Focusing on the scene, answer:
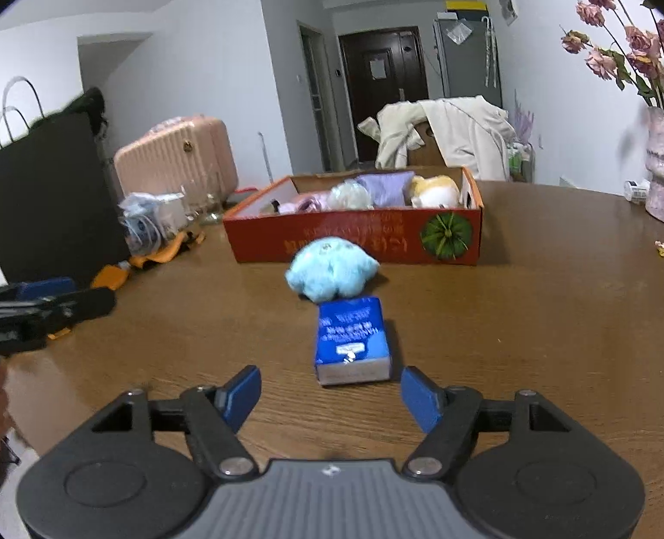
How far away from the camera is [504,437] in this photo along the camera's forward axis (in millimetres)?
149

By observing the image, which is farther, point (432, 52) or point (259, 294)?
point (432, 52)

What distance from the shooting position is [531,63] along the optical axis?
1.37 metres

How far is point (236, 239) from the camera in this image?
1.405ft

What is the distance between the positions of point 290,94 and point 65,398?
3.19 m

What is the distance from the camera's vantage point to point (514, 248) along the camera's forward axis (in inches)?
14.55

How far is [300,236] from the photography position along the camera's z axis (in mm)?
395

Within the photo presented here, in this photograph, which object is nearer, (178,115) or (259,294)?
(259,294)

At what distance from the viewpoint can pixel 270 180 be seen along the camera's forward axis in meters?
3.05

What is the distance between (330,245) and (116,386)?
276 mm

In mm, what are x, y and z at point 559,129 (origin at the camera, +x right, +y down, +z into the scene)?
(1109, -723, 1181)

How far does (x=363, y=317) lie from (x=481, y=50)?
10.293 feet

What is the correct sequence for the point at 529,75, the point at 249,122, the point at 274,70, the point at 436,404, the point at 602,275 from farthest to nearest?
1. the point at 249,122
2. the point at 274,70
3. the point at 529,75
4. the point at 602,275
5. the point at 436,404

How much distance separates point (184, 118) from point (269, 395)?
778mm

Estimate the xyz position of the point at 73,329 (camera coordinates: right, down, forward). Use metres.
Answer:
(-0.401, 0.082, 0.372)

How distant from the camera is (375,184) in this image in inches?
19.59

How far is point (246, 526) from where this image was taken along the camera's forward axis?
3.7cm
